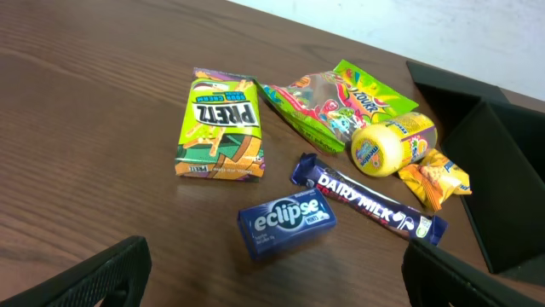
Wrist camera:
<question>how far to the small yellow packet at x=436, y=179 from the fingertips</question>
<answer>roughly 24.3 centimeters</answer>
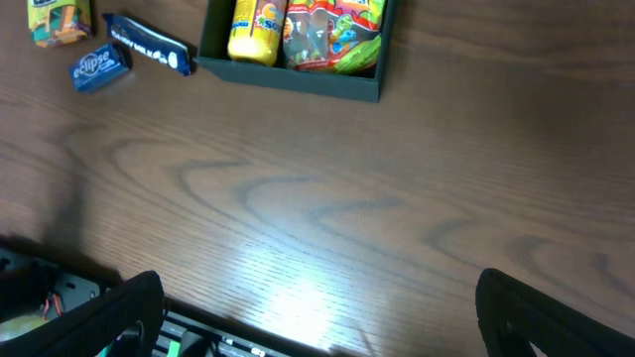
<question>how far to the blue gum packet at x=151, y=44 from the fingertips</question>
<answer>roughly 43.3 centimeters</answer>
